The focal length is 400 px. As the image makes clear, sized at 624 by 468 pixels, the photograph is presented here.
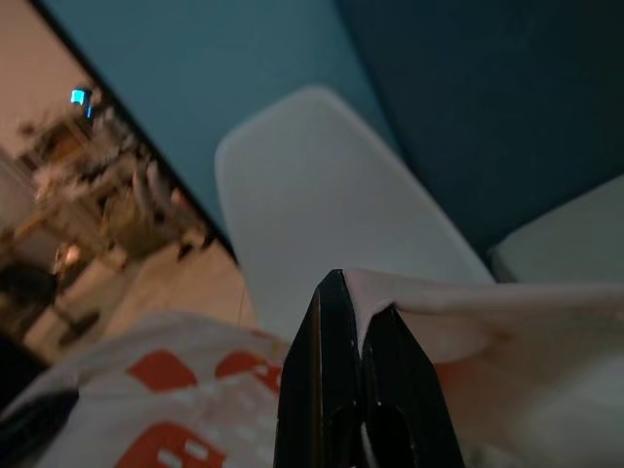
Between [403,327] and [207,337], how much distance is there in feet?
0.999

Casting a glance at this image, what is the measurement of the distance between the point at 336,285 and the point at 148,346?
28.2 centimetres

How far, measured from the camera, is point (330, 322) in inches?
3.11

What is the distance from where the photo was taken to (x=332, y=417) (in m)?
0.062

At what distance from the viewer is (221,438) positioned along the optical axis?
10.31 inches

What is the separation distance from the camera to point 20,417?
258mm

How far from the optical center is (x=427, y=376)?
0.072 meters

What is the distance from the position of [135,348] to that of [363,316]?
11.38 inches

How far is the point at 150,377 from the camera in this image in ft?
0.961

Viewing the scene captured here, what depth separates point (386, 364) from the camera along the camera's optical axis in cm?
7.1

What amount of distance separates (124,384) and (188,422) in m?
0.055

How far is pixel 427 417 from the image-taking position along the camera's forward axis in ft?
0.212

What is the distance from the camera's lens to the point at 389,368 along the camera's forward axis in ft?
0.232

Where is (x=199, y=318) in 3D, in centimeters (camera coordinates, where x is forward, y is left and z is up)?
(37.9, 10.8, -8.6)

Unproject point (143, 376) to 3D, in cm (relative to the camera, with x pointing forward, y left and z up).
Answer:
(29.1, 12.5, -10.9)

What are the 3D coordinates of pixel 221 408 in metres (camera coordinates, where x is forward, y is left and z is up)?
(0.281, 0.065, -0.128)

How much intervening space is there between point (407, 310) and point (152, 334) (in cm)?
29.6

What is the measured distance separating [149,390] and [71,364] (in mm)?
58
